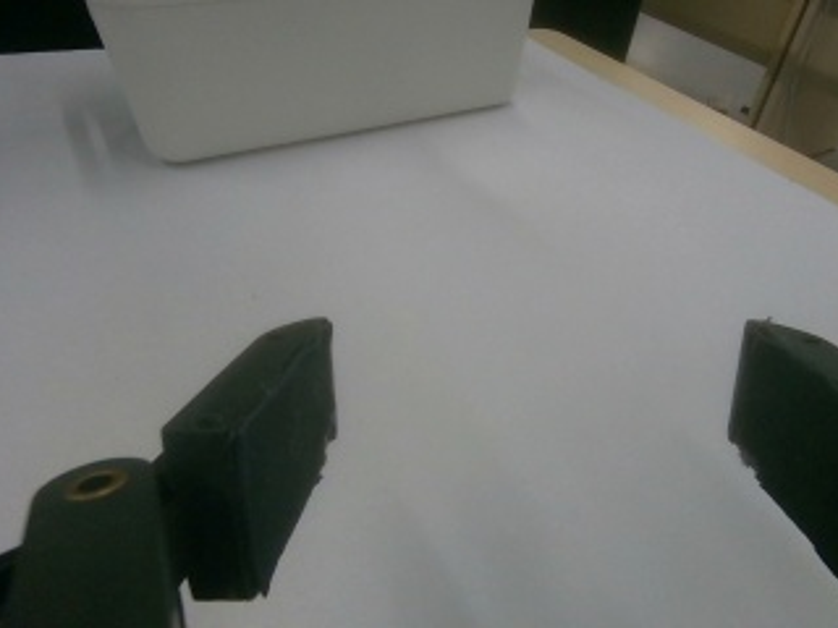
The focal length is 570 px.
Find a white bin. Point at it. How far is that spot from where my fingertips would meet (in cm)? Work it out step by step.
Where the fingertips would meet: at (525, 357), depth ~ 11.2 cm
White bin: at (247, 74), depth ~ 31.9 cm
Forward = object depth - fingertip depth = 31.9 - 11.2 = 20.7 cm
Right of the fingertips ~ -14.0 cm
Down from the fingertips ~ -14.5 cm
Total distance = sqrt(forward**2 + right**2 + down**2) = sqrt(20.7**2 + (-14.0)**2 + (-14.5)**2) = 28.9 cm
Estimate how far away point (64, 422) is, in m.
0.205
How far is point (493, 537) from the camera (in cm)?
18.7
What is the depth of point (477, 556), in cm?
18.2
